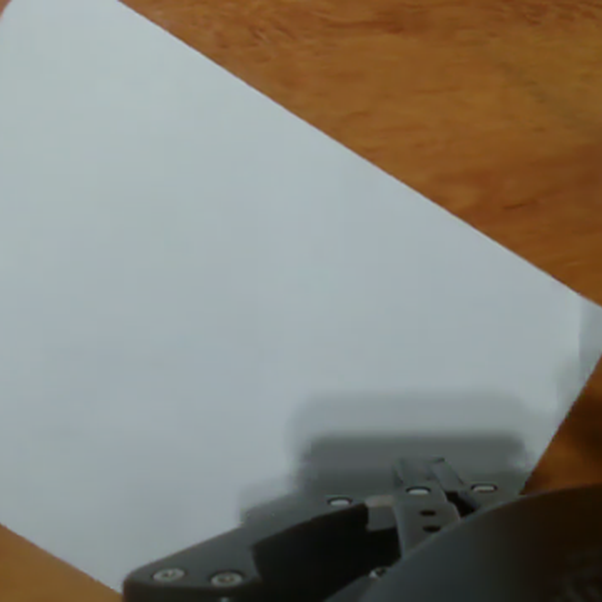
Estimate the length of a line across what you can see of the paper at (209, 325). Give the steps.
True span: about 21.1 cm
Opposite edges: (62, 557), (327, 139)
Span in the image = sqrt((327 - 62)^2 + (557 - 139)^2) = 495 px
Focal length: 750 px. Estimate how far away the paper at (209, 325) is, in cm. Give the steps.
Distance = focal length * true span / span in the image = 750 * 21.1 / 495 = 32.0 cm
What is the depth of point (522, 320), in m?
0.337
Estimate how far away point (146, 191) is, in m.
0.323
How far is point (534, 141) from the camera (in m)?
0.337
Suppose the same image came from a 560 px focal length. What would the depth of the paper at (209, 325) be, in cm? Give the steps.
Distance = focal length * true span / span in the image = 560 * 21.1 / 495 = 23.9 cm
